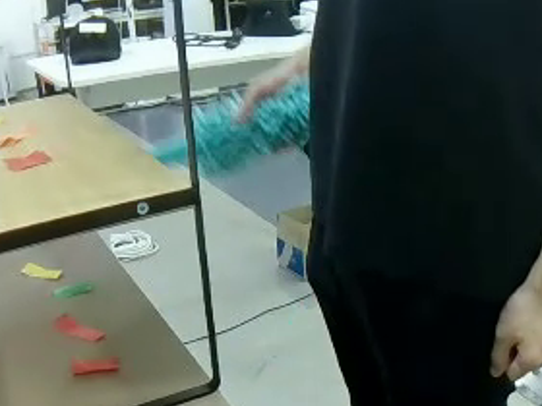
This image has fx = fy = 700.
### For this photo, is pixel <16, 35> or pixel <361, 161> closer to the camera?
Pixel <361, 161>

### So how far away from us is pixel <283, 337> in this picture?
Roughly 217.4 centimeters

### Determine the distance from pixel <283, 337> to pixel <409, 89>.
Roughly 164.9 centimeters

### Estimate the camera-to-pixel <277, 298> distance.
Roughly 241.3 centimeters

